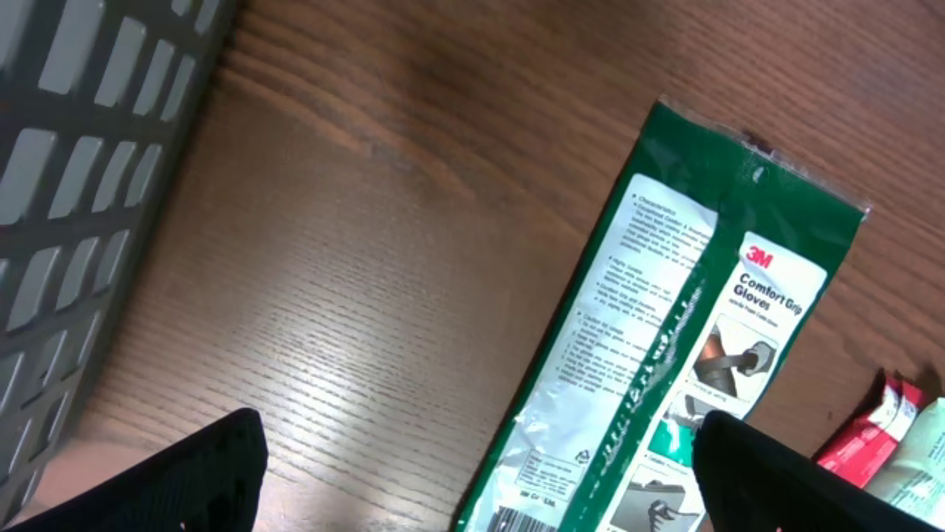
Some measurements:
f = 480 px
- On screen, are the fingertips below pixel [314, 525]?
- No.
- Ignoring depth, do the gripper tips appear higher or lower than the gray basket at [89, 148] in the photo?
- Lower.
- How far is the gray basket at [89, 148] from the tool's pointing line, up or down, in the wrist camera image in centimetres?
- 4.2 cm up.
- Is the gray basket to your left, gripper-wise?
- Yes.
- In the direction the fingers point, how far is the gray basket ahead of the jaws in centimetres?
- 7.2 cm.
